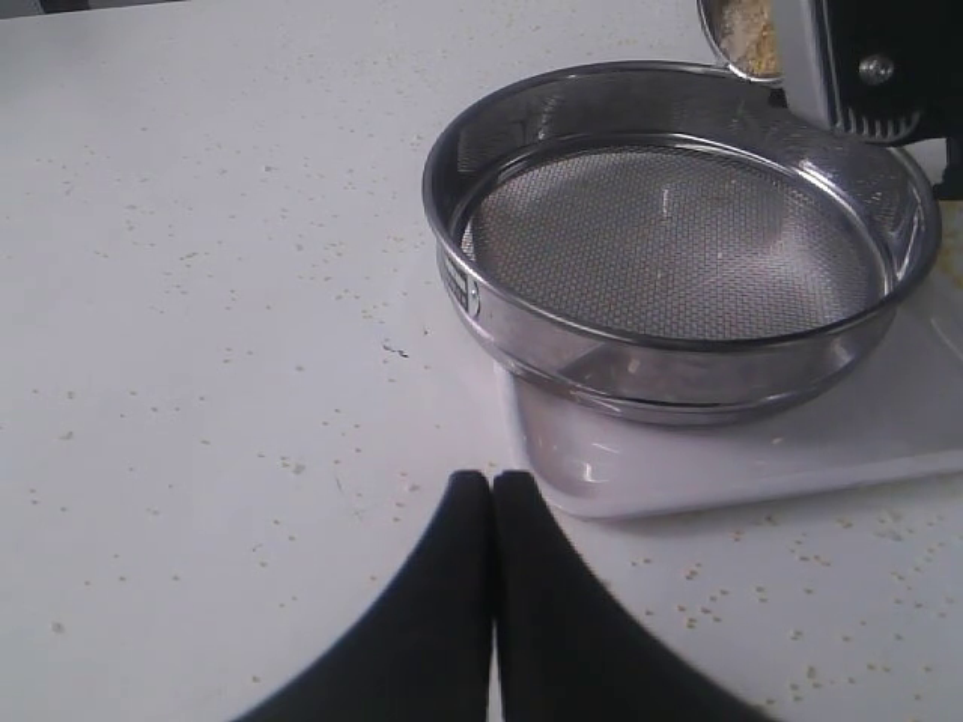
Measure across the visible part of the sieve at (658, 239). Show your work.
Real span ~ 19.5 cm
Edge pixels: (441, 137), (876, 342)
Apparent span = sqrt((876 - 441)**2 + (342 - 137)**2) = 481 px
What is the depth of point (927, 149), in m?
0.412
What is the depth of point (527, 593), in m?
0.081
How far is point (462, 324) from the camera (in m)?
0.307
